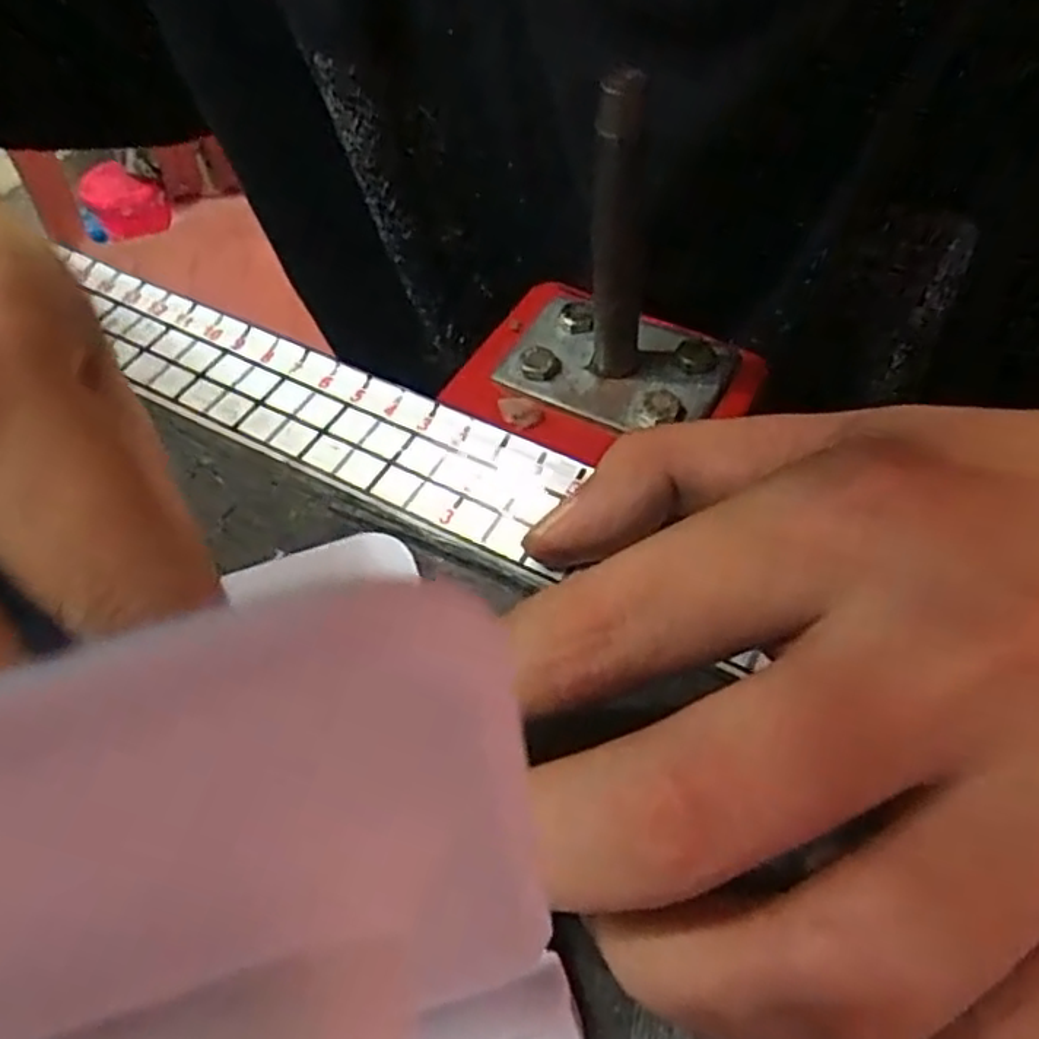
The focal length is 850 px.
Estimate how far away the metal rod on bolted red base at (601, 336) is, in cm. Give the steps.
Opposite edges: (644, 73), (469, 413)
Actual size ≈ 9.3 cm
Apparent size = √((644 − 469)² + (413 − 73)²) = 382 px
Distance = focal length × actual size ÷ apparent size = 850 × 9.3 ÷ 382 = 20.7 cm
